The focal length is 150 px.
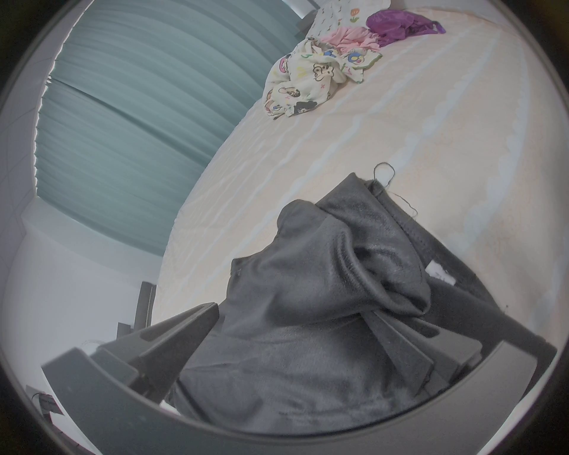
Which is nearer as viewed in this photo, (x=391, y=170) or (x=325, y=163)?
(x=391, y=170)

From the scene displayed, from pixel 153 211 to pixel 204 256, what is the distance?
188.4cm

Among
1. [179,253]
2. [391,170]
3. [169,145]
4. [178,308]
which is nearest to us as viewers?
[391,170]

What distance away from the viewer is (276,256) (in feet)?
0.442

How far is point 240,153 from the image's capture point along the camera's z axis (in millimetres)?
449

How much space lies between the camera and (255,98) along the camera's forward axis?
108.6 centimetres

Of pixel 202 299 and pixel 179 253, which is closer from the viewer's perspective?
pixel 202 299

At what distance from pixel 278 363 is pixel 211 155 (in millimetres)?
1632

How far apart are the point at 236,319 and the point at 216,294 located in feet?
0.334

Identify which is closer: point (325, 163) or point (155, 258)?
point (325, 163)

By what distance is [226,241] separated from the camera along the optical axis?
0.863 feet

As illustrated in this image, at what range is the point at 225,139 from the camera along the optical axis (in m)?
1.263

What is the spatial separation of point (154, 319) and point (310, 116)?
3.425 ft

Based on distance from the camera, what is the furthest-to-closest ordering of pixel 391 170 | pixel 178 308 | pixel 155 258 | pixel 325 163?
pixel 155 258, pixel 178 308, pixel 325 163, pixel 391 170

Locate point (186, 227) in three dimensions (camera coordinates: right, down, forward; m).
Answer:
(-0.443, 0.000, 0.626)

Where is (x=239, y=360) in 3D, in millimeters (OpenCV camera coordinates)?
(-45, 131, 120)

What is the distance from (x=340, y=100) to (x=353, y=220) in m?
0.219

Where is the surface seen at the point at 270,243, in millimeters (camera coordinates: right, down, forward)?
(-16, 18, 178)

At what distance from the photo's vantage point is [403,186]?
97 mm

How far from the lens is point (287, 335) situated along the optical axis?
101mm

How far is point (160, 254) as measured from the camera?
6.590ft

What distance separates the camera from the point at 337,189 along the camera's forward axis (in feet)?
0.414

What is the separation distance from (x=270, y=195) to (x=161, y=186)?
1.791 meters
